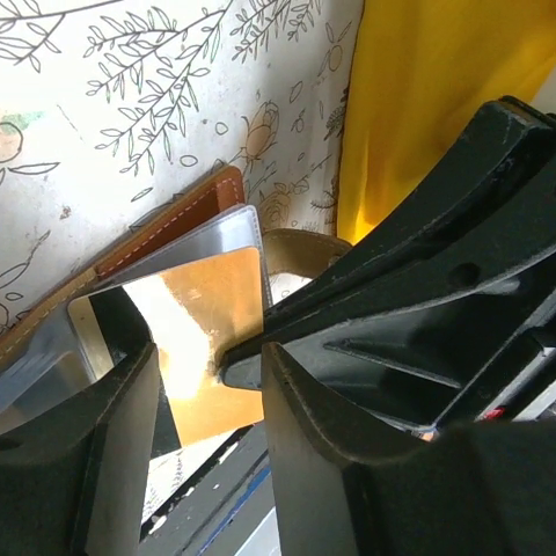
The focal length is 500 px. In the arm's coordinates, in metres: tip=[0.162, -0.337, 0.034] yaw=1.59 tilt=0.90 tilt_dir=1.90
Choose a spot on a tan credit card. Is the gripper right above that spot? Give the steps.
Tan credit card: at (196, 300)
Spot straight below the gripper: (154, 313)
Gap right in the picture ≈ 0.000 m
Gap up in the picture ≈ 0.014 m
Picture right, in the arm's axes = (cos(yaw), sin(yaw)) = (cos(1.59), sin(1.59)) = (-0.019, 1.000)
Picture up, in the arm's axes = (-sin(yaw), cos(yaw)) = (-1.000, -0.019)
Move = gap right × picture right + gap up × picture up = 0.000 × (-0.019, 1.000) + 0.014 × (-1.000, -0.019) = (-0.014, 0.000) m
New position = tip + move = (0.162, -0.337) + (-0.014, 0.000) = (0.148, -0.337) m
Distance to move = √((-0.014)² + 0.000²) = 0.014 m
Lined up (within 0.02 m)? 0.014 < 0.02, so yes
